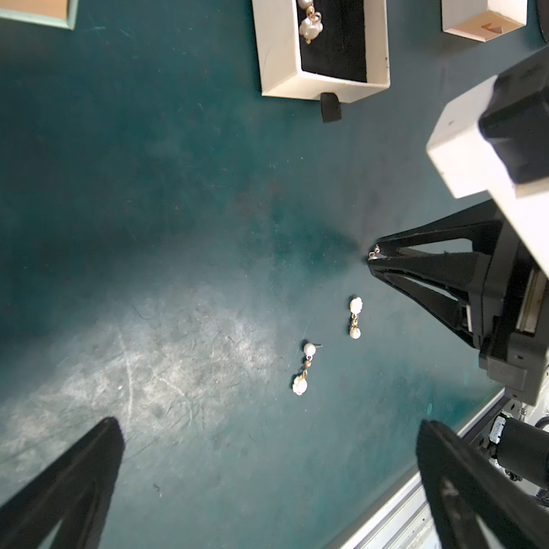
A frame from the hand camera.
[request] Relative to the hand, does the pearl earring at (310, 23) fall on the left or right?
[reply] Right.
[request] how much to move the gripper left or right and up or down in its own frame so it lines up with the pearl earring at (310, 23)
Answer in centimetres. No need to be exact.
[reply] Right: 2 cm; up: 12 cm.
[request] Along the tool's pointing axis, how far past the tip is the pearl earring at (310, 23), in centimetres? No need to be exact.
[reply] 13 cm.
